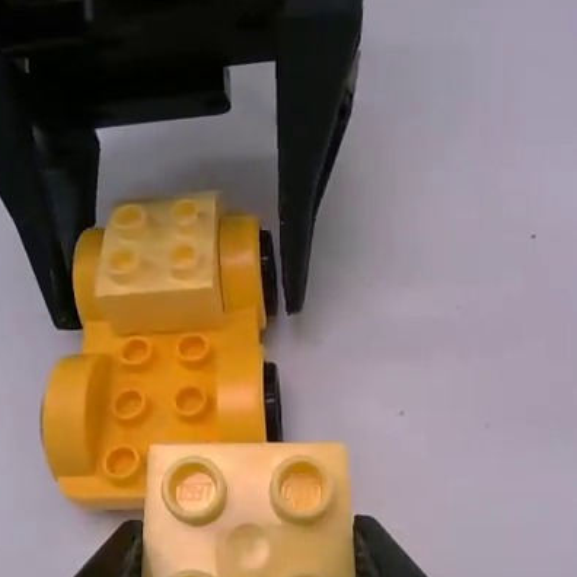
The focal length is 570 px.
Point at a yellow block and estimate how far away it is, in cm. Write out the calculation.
Position in the image: (248, 567)
Edge pixels: (143, 563), (354, 563)
Size in the image = 354 - 143 = 211 px
Physical size ≈ 3.1 cm
Distance = focal length × physical size / size in the image = 570 × 3.1 / 211 = 8.4 cm
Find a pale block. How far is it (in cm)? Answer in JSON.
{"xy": [159, 263], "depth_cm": 15.0}
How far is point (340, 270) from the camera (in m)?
0.192
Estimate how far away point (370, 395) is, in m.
0.166
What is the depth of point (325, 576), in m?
0.083
